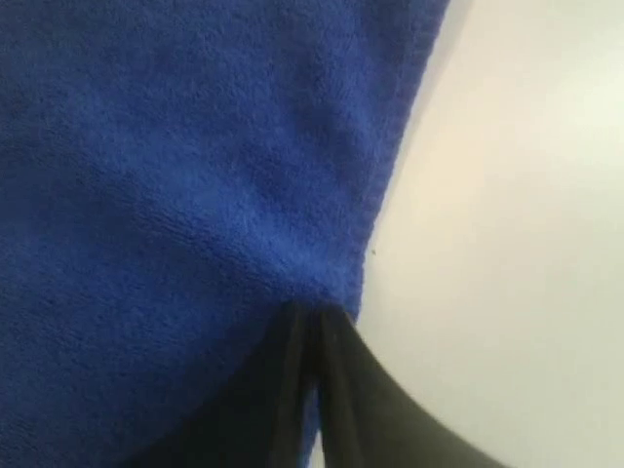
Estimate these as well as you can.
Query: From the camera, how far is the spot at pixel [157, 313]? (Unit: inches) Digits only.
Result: 4.9
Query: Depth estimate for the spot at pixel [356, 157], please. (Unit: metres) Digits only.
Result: 0.137
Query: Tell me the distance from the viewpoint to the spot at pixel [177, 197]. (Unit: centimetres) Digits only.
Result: 13.0
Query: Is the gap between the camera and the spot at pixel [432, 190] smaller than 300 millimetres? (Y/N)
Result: Y.
